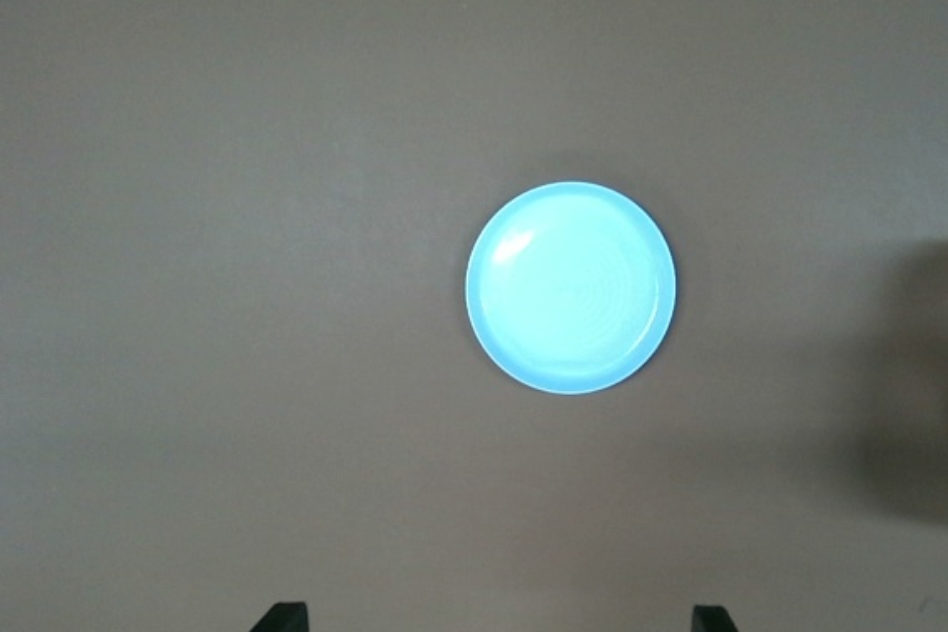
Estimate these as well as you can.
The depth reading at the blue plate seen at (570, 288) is 58.6 centimeters.
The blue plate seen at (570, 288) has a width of 18.4 centimeters.
